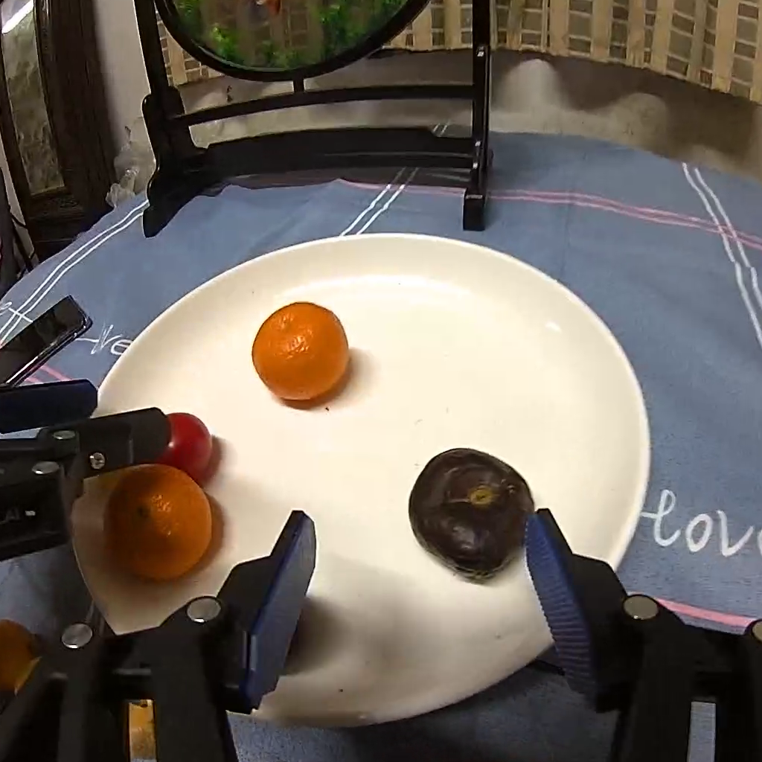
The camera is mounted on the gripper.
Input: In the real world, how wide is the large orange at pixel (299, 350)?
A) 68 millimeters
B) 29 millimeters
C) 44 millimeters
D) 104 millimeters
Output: C
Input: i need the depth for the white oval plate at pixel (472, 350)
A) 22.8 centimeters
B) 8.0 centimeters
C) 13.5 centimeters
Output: A
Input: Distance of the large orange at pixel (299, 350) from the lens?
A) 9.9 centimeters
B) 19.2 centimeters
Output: B
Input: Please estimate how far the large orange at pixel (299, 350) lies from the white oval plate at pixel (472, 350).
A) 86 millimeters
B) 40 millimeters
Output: A
